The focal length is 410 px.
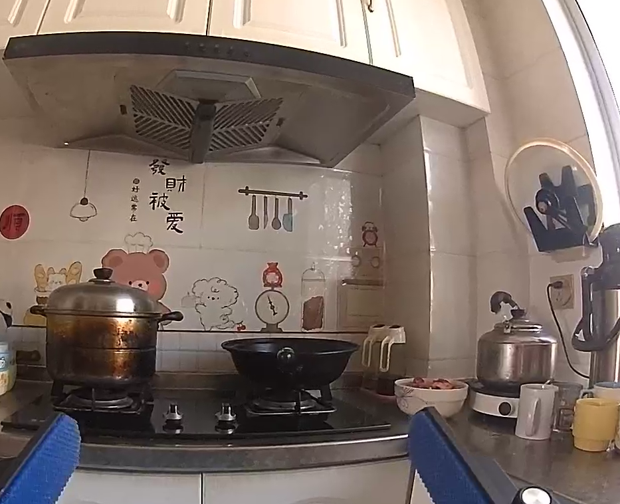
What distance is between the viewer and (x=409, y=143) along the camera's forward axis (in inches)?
48.83

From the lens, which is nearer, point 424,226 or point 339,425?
point 339,425

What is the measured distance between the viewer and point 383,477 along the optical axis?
27.25 inches

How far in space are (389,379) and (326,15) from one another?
99.2 cm

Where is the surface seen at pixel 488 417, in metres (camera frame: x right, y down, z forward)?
(0.410, 0.350, 0.800)

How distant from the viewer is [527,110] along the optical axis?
111.4 centimetres

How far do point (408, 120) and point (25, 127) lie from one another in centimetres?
120.4

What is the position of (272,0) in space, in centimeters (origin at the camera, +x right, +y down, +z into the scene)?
(-7.2, -66.1, 92.3)

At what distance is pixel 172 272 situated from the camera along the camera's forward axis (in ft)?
3.690

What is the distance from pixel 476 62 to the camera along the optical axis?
1.133 metres

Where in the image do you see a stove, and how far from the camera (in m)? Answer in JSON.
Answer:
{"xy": [197, 415], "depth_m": 0.742}

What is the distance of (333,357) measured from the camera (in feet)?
2.806

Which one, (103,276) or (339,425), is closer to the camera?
(339,425)

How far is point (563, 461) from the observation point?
493 millimetres

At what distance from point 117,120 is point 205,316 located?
61.6 cm

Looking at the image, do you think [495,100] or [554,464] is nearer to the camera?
[554,464]

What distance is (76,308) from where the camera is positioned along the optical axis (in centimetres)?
69.8

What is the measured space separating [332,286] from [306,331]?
0.164m
